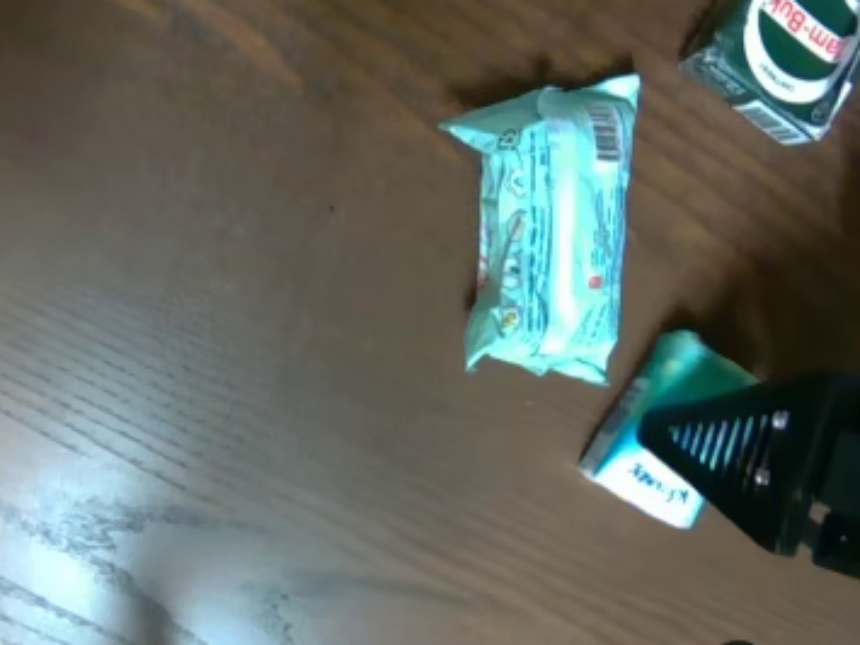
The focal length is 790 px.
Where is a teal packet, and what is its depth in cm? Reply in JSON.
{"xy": [553, 139], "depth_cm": 30.0}
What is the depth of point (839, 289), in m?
0.359
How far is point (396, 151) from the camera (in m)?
0.330
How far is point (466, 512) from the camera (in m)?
0.369
